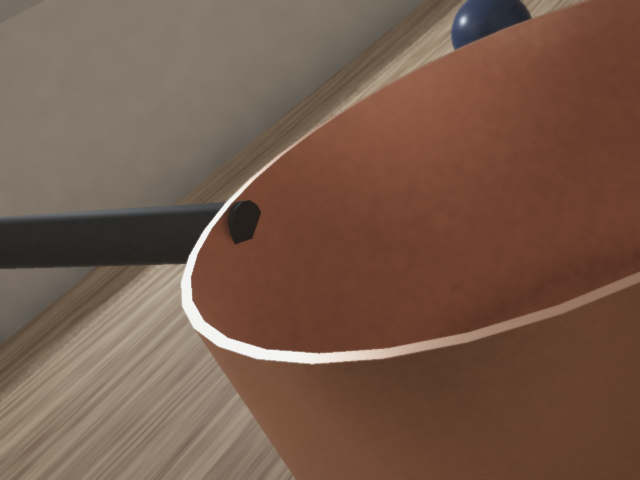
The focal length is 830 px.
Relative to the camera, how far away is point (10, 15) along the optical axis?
126.63 inches

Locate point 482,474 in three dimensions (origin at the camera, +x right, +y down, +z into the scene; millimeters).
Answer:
(33, 48, 169)

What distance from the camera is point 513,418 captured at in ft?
0.52

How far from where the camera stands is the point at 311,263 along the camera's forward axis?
1.033 ft

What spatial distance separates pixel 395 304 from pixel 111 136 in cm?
46.6

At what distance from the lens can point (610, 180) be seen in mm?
333

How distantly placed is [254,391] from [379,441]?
0.04 metres

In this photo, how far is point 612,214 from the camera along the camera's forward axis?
0.34 meters

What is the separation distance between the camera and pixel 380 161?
13.03 inches

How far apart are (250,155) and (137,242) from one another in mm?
489

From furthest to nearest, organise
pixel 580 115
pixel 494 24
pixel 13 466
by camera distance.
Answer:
1. pixel 494 24
2. pixel 13 466
3. pixel 580 115

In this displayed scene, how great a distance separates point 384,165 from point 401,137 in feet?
0.04

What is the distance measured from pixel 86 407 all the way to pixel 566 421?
372 mm

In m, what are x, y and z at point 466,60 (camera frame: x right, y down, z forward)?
(0.057, -0.070, 0.323)

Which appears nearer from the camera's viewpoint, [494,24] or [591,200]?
[591,200]

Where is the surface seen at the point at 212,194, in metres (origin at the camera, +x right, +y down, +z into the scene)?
(-0.095, -0.040, 0.729)

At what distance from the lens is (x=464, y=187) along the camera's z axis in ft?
1.12

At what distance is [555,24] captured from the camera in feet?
1.01

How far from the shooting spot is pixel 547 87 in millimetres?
322

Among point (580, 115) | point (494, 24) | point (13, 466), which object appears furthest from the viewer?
point (494, 24)

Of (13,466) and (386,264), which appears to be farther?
(13,466)

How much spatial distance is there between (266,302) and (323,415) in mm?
112
